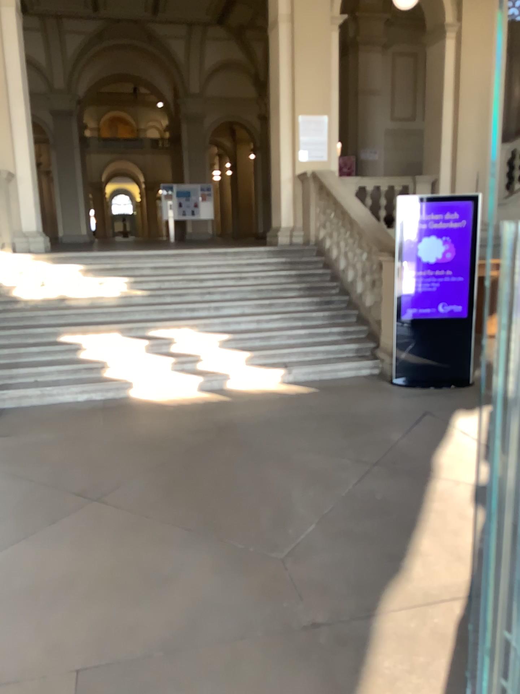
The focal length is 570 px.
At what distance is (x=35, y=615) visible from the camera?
2307 millimetres

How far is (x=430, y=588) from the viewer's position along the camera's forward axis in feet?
8.02

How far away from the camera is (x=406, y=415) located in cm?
463

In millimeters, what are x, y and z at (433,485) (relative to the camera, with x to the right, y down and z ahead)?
(1044, 872, 3391)

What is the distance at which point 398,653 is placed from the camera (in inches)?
81.2

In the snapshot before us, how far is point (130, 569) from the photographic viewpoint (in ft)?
8.58

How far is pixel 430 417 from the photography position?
455 cm

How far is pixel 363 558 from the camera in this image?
8.73 feet

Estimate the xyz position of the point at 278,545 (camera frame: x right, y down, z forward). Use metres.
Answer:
(0.10, 1.01, 2.78)

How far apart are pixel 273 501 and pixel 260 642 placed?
1125 millimetres

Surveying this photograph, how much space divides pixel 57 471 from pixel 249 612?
1912 mm

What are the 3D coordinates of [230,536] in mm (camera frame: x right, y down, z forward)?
(-145, 998, 2867)

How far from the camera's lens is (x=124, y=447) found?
409cm

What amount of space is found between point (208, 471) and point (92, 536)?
93 centimetres

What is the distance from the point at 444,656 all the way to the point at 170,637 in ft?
3.34

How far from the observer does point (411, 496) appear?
3.27 metres
